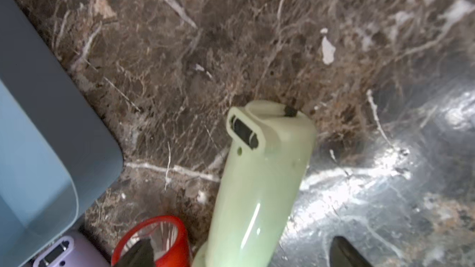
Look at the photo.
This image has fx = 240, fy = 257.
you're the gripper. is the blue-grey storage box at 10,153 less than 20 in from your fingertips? Yes.
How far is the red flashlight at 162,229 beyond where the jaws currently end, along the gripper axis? 2 in.
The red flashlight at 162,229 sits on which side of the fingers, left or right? Left.
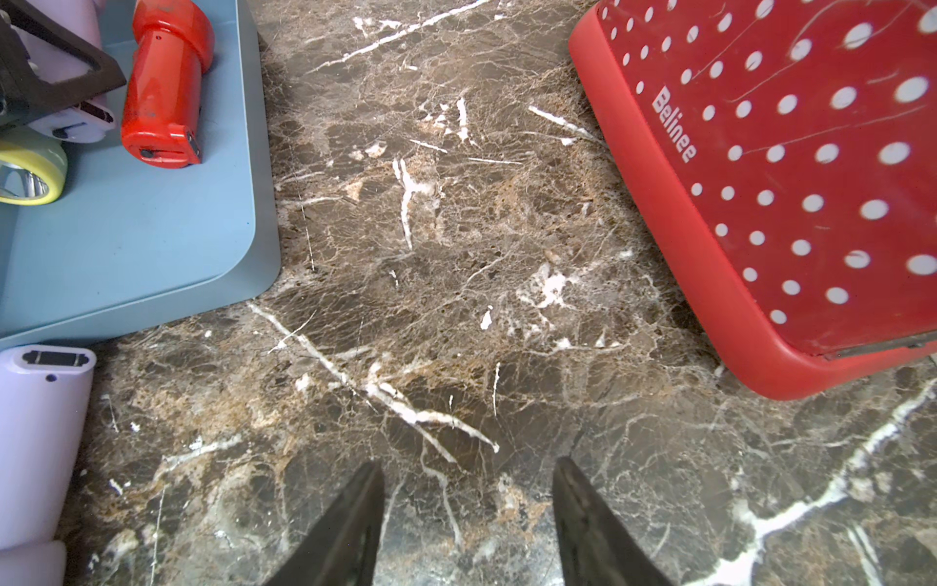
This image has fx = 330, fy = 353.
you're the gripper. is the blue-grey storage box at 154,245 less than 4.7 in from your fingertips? No.
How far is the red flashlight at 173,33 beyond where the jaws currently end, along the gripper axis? 9 in.
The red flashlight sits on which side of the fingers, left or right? Left.
